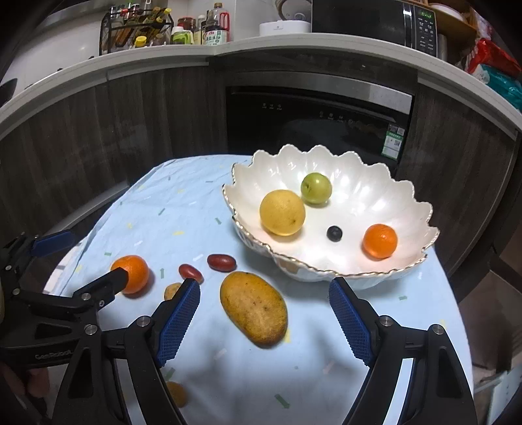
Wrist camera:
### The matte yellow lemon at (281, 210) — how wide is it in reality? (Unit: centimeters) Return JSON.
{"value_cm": 5.4}

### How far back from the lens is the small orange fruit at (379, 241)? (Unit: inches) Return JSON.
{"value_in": 8.1}

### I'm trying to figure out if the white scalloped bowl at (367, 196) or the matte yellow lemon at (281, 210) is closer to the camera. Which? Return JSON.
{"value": "matte yellow lemon"}

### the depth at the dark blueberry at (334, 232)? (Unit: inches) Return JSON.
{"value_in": 9.6}

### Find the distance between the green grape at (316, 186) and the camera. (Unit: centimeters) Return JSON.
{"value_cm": 28.1}

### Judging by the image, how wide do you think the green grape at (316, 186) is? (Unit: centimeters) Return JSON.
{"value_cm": 4.7}

